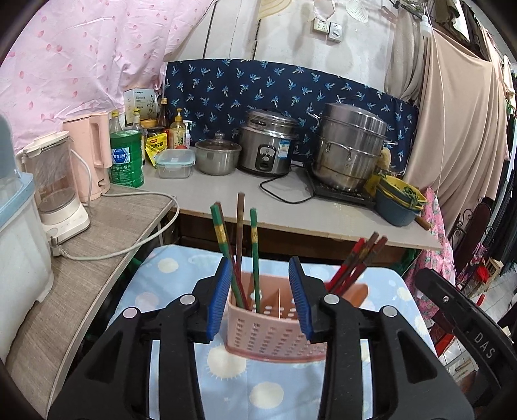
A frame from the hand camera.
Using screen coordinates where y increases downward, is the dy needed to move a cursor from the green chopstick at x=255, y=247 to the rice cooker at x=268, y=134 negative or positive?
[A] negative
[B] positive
A
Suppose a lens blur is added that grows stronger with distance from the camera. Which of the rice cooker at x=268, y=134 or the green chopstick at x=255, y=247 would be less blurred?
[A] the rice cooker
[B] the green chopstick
B
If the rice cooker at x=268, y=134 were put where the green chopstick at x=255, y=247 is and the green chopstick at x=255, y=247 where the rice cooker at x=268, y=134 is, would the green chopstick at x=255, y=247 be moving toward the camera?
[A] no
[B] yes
A
